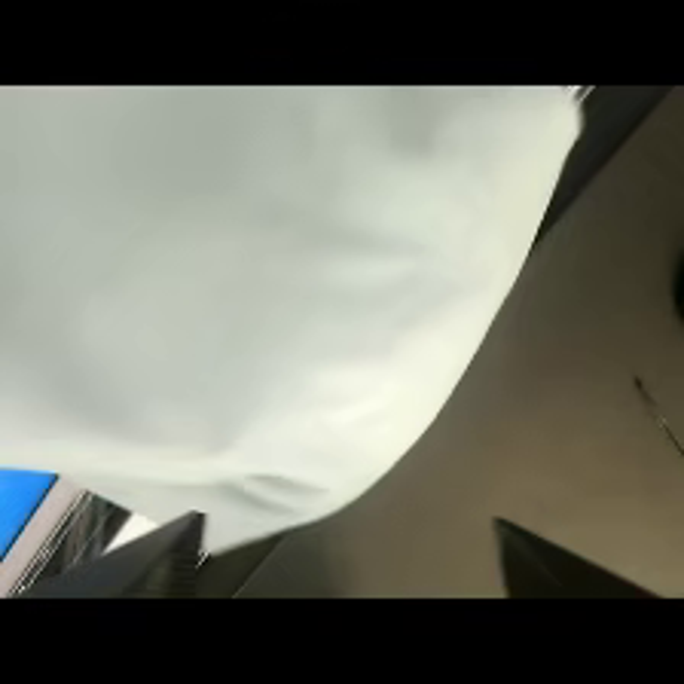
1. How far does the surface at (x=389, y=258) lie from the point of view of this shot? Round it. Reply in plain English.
About 30 centimeters.
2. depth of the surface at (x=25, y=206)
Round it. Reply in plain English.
Estimated at 26 centimeters.
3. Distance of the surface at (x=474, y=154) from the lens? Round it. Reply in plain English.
Roughly 29 centimeters.
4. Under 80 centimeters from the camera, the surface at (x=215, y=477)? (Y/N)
Y
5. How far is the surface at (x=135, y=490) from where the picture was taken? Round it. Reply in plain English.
Maybe 33 centimeters.
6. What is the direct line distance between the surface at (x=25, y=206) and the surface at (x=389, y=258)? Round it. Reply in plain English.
About 15 centimeters apart.
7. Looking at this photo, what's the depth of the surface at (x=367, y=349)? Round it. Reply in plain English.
The camera is 32 centimeters from the surface at (x=367, y=349).
